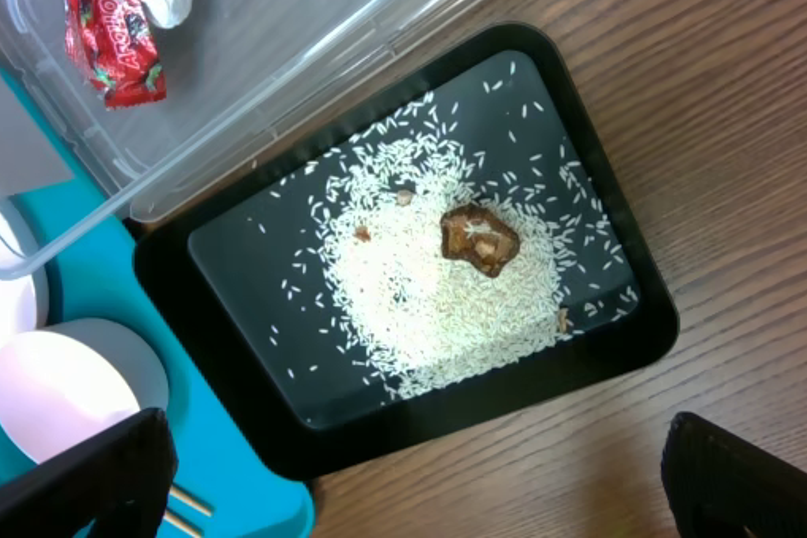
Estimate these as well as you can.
Q: How far away from the fingertips is the black tray located at x=305, y=448?
A: approximately 295 mm
